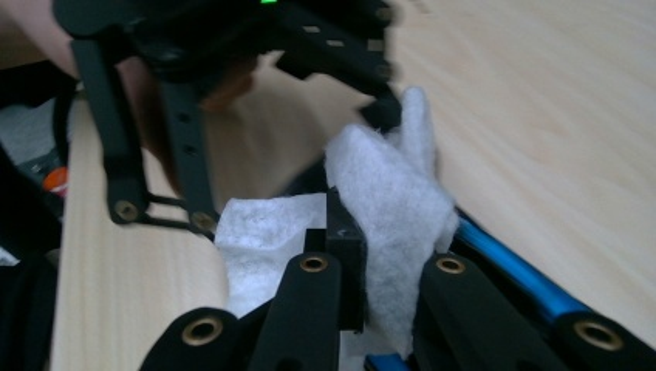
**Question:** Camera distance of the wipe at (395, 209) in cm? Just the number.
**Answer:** 7.7

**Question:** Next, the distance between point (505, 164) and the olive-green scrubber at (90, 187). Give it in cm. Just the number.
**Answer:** No olive-green scrubber visible.

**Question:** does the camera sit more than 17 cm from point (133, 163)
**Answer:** No.

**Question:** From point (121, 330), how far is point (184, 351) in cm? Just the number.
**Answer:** 11.7

